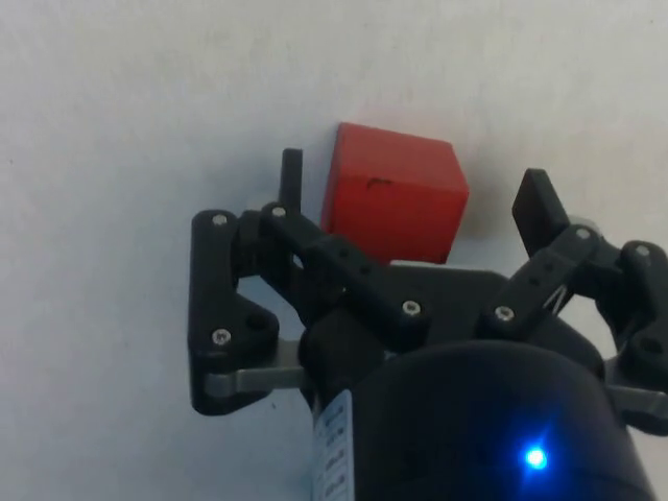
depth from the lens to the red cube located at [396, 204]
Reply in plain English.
Somewhere near 235 mm.

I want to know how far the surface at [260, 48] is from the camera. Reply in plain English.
Roughly 256 mm.

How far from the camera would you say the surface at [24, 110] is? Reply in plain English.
Somewhere near 271 mm.

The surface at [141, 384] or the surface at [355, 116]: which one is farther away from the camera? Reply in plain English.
It's the surface at [141, 384].

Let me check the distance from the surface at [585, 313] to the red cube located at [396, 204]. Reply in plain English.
Around 147 mm.

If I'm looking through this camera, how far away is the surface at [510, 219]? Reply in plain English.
It's about 297 mm away.

